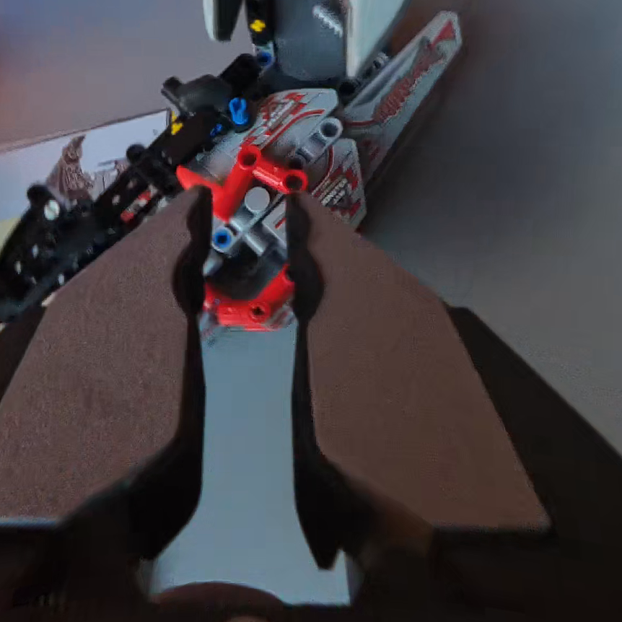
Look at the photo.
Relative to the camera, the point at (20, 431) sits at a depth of 0.072 metres.
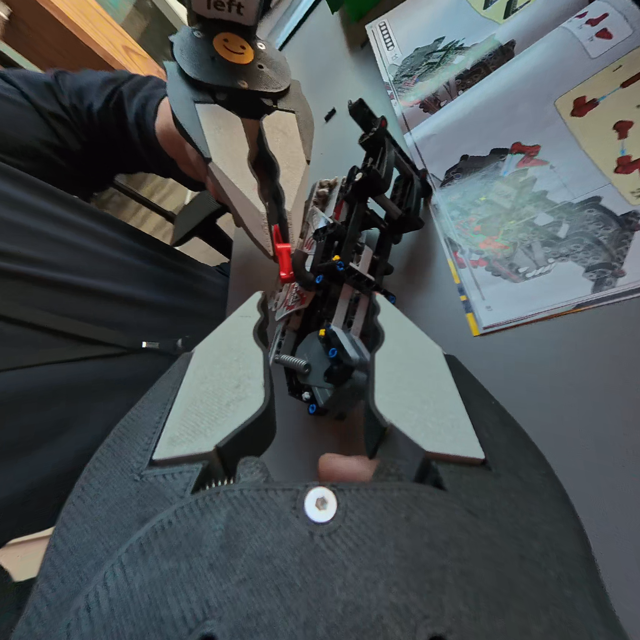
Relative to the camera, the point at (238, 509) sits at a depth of 0.049 metres.
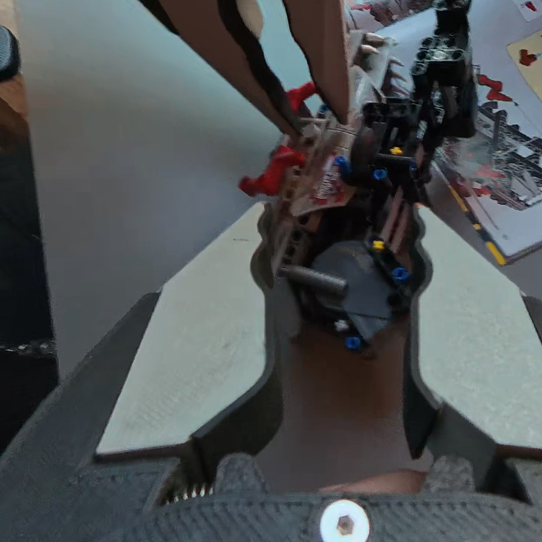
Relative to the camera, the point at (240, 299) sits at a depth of 0.094 metres.
